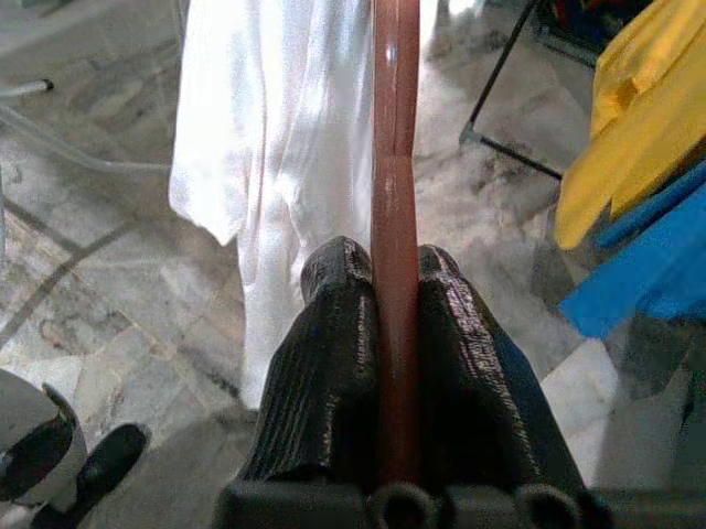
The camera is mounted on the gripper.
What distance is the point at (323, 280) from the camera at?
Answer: About 0.078 meters.
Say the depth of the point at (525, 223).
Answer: About 1.081 meters.
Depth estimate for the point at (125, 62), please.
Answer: About 1.154 meters.
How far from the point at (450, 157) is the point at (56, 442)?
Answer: About 1.015 meters.
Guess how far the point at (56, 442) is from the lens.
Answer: About 0.414 meters.
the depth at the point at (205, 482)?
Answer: About 0.697 meters.
